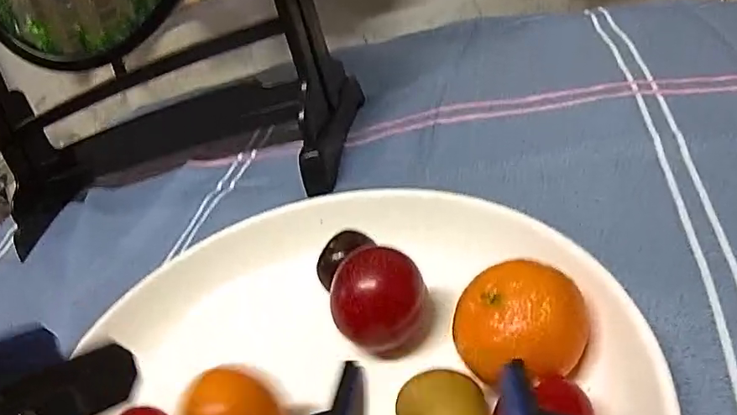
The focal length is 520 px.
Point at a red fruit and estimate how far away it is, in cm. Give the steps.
Location: (381, 297)
Opposite edges: (356, 343), (401, 252)
Size in pixels = √((401 − 356)² + (343 − 252)²) = 102 px
Physical size ≈ 3.8 cm
Distance from the camera = focal length × physical size / size in pixels = 520 × 3.8 / 102 = 19.4 cm
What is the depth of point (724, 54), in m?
0.320
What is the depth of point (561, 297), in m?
0.159
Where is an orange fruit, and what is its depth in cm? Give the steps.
Location: (520, 308)
Opposite edges: (452, 329), (586, 311)
Size in pixels = √((586 − 452)² + (329 − 311)²) = 135 px
Physical size ≈ 4.4 cm
Distance from the camera = focal length × physical size / size in pixels = 520 × 4.4 / 135 = 16.9 cm
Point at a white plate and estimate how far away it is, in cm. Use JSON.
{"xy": [245, 297], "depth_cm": 24.1}
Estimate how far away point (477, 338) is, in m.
0.162
